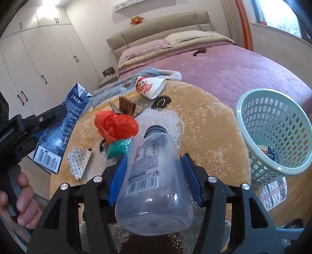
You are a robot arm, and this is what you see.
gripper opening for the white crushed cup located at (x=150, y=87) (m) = 0.08
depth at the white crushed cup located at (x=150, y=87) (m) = 0.32
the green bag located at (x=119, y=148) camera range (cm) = 22
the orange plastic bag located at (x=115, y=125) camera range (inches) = 9
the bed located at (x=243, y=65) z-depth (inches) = 27
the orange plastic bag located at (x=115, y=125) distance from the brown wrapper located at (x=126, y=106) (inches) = 3
